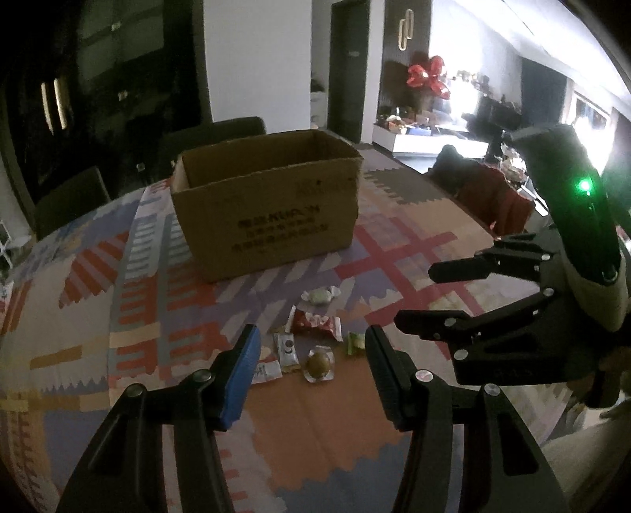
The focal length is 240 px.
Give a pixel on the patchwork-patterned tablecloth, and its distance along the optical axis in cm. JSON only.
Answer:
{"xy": [118, 316], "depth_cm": 27.8}

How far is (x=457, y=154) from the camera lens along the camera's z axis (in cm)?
60.6

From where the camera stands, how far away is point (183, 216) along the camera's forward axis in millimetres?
235

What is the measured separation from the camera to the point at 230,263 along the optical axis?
309mm

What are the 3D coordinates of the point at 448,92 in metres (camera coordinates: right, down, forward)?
(1.483, -1.917, 1.798)

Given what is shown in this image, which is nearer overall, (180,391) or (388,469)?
(180,391)

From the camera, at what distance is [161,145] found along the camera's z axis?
59.4cm

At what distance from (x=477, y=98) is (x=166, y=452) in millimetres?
4213

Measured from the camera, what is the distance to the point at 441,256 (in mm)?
376

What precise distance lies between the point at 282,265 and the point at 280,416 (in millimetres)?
210

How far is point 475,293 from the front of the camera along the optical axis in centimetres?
32.0

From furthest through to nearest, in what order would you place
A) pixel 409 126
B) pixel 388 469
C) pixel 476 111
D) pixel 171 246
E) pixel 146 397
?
pixel 476 111 → pixel 409 126 → pixel 171 246 → pixel 388 469 → pixel 146 397

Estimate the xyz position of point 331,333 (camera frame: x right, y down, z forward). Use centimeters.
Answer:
(2.2, 7.3, 26.7)

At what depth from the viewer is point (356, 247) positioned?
0.38 m

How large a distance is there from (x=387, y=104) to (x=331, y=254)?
8.620ft

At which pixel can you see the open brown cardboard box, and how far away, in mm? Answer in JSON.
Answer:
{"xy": [268, 213], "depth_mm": 276}

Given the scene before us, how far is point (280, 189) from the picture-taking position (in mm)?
260

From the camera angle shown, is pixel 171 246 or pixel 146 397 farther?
pixel 171 246

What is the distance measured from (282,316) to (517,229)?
580mm
